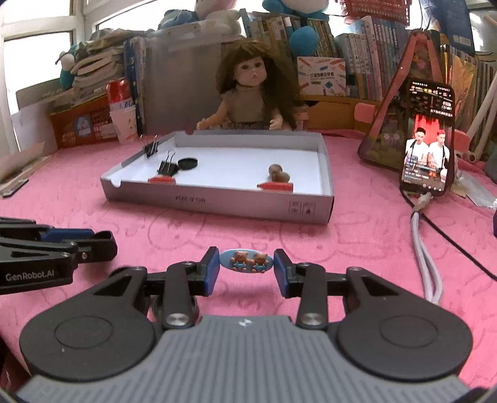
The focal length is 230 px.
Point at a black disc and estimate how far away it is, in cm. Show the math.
Position in the image: (187, 162)
Edge pixels: (177, 164), (197, 164)
Span in pixels = 197 - 177 = 20 px
Real span ≈ 3.3 cm
Distance from the camera = focal length * real span / span in pixels = 230 * 3.3 / 20 = 38.0 cm
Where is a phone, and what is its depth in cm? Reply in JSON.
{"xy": [429, 158], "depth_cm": 24.8}
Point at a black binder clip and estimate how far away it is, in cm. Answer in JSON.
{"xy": [168, 167], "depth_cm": 34.3}
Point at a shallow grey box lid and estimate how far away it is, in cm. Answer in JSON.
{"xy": [217, 207], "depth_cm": 24.8}
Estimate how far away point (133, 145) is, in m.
0.532
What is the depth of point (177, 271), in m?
0.088
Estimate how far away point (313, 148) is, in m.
0.406
